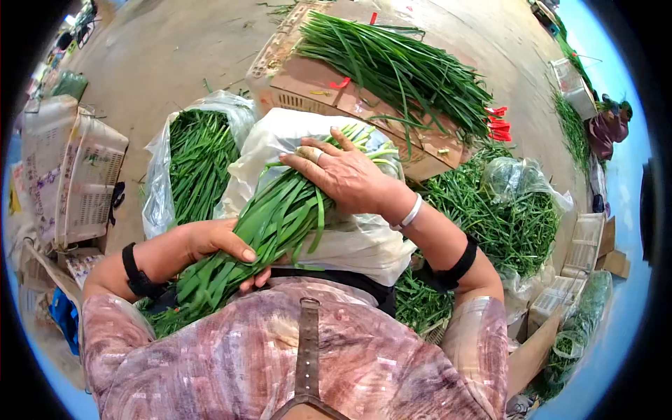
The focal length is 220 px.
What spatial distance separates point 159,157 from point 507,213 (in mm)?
1246

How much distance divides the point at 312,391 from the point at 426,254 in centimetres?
22.2

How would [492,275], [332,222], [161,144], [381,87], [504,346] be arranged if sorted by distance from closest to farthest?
[504,346]
[492,275]
[332,222]
[381,87]
[161,144]

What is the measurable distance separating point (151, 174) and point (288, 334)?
74.8cm

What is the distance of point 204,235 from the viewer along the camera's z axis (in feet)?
0.718

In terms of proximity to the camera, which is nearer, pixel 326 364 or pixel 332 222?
pixel 326 364

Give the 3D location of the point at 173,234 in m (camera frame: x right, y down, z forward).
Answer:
(-0.197, 0.027, 0.217)

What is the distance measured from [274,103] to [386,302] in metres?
0.528

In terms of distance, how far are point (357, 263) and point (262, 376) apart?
0.244 meters

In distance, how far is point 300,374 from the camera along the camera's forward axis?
5.56 inches

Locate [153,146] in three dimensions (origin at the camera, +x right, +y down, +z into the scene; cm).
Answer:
(-64.5, -24.0, 55.5)

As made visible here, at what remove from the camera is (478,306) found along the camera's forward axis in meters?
0.198

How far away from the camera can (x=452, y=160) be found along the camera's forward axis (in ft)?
1.355

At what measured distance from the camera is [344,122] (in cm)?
37.0

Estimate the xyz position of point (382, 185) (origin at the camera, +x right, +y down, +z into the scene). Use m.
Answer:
(0.067, -0.034, 0.266)

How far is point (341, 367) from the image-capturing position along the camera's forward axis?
16.5cm

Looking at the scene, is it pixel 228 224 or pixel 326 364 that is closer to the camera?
pixel 326 364

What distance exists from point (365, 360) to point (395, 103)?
452 millimetres

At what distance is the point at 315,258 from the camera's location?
1.096 feet

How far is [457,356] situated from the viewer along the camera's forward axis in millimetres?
162

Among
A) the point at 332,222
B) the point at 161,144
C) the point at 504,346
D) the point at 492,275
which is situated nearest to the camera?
the point at 504,346

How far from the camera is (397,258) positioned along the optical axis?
0.396 m

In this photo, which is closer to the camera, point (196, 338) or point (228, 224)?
point (196, 338)
